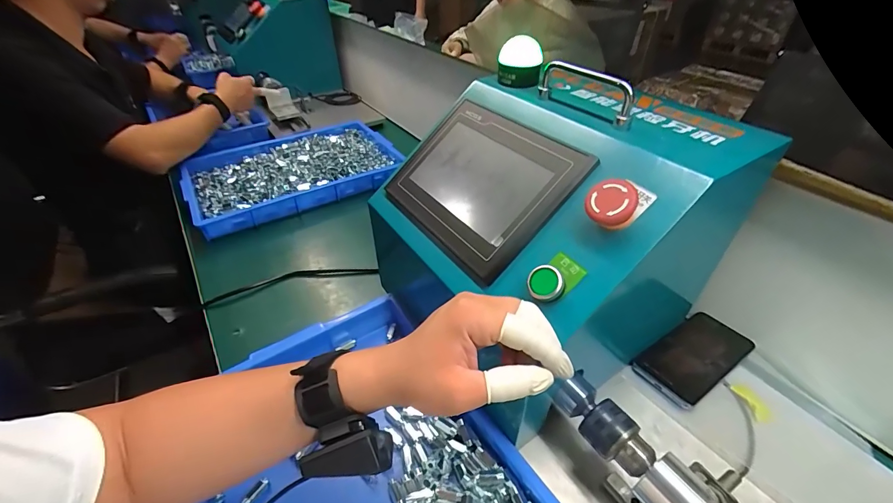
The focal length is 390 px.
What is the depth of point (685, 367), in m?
0.455
